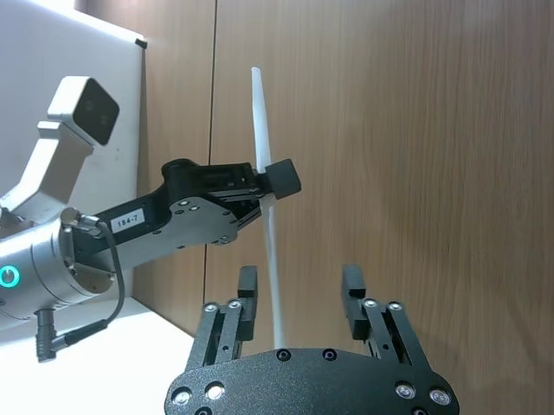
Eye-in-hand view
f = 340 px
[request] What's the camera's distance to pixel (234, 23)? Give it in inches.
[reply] 22.2in.
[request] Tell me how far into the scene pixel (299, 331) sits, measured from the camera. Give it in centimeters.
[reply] 44.9cm.
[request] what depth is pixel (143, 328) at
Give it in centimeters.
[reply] 67.8cm.
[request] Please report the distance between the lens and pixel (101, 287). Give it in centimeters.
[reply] 20.6cm.
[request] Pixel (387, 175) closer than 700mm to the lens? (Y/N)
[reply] Y.
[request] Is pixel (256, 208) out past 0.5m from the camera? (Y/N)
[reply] N.
